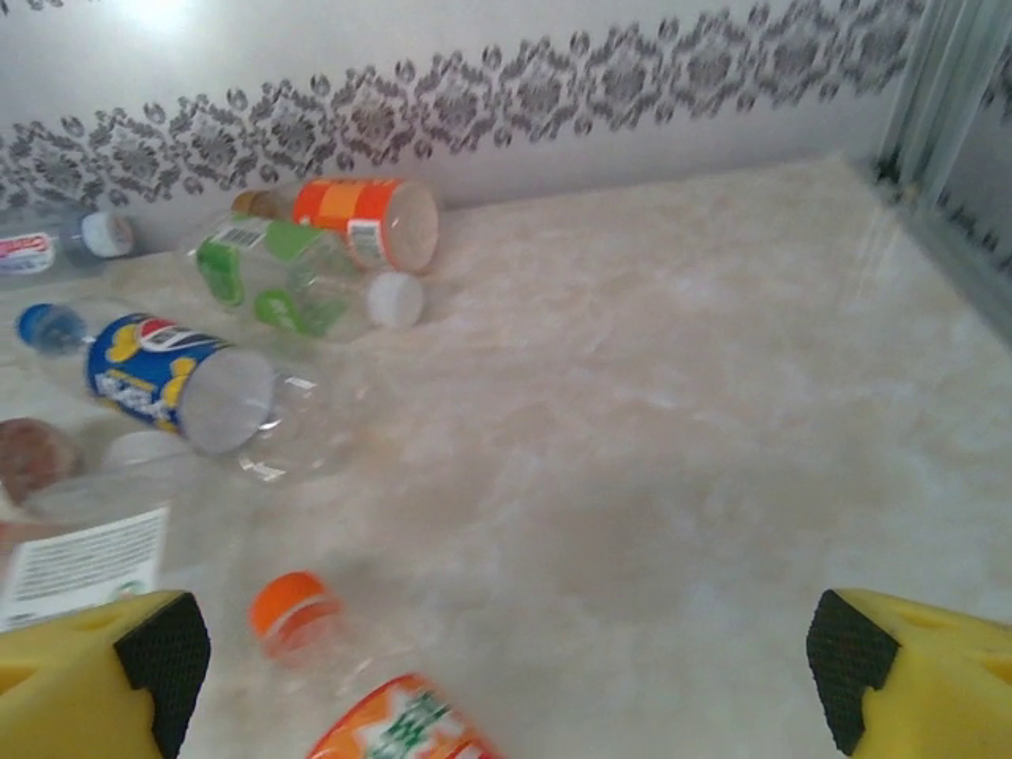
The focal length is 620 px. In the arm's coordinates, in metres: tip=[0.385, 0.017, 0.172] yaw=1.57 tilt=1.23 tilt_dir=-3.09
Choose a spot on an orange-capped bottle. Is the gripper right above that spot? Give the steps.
Orange-capped bottle: at (364, 706)
Going straight down, the gripper lands: below the image
Error right in the image ≈ -0.059 m
Error up in the image ≈ 0.022 m
Image right, in the arm's axes = (cos(yaw), sin(yaw)) = (cos(1.57), sin(1.57)) = (0.001, 1.000)
Image up, in the arm's axes = (-sin(yaw), cos(yaw)) = (-1.000, 0.001)
Move = error right × image right + error up × image up = -0.059 × (0.001, 1.000) + 0.022 × (-1.000, 0.001) = (-0.022, -0.059) m
New position = tip + move = (0.385, 0.017) + (-0.022, -0.059) = (0.363, -0.042) m
Length of the move = √((-0.022)² + (-0.059)²) = 0.063 m
Lined up (within 0.02 m)? 0.063 ≥ 0.02, so no
